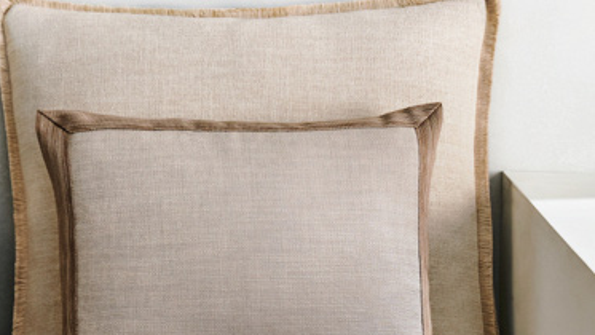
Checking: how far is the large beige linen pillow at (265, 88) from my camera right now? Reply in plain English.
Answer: 1.74 metres.
